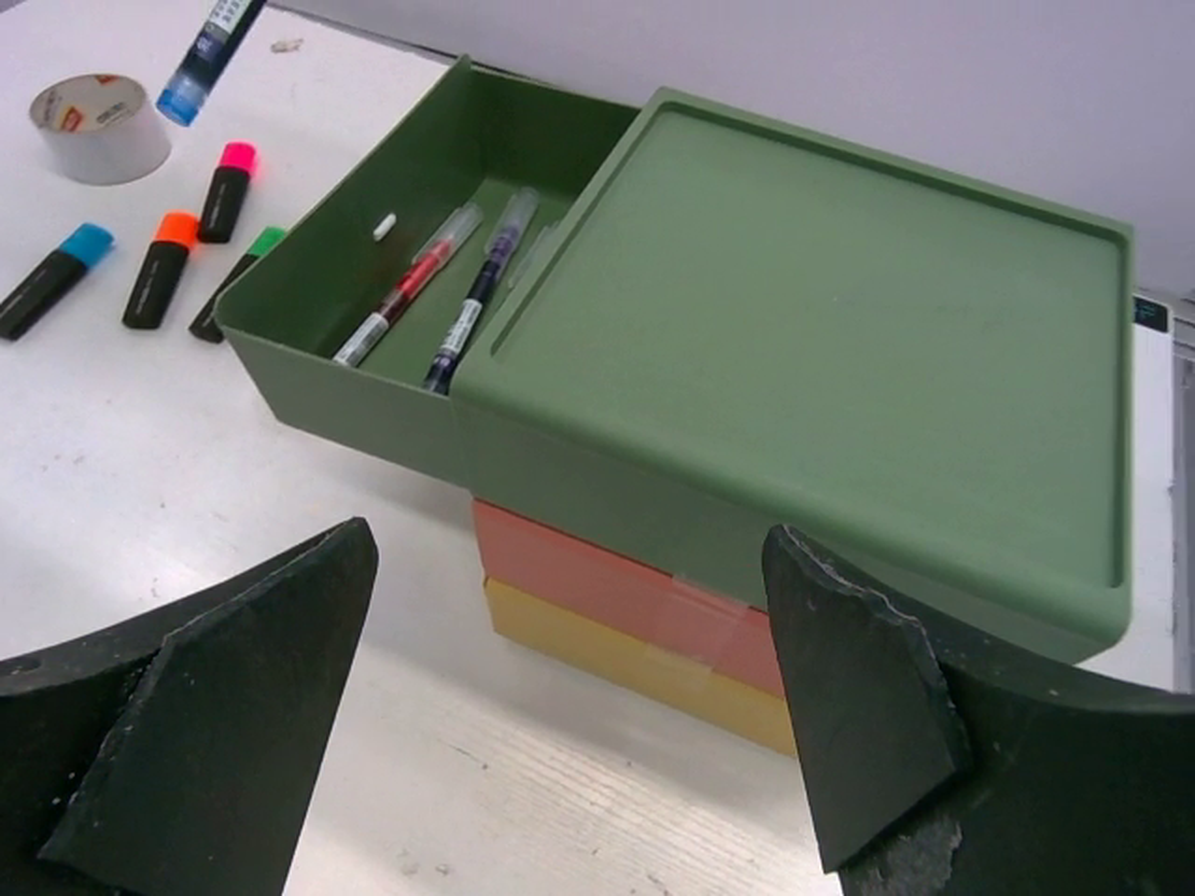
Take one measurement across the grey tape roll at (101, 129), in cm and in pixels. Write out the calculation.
Actual span: about 9.6 cm
Edges: (75, 78), (126, 180)
Span in pixels = sqrt((126 - 75)^2 + (180 - 78)^2) = 114 px
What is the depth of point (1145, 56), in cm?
51.3
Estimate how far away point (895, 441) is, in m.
0.218
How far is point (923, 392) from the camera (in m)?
0.229
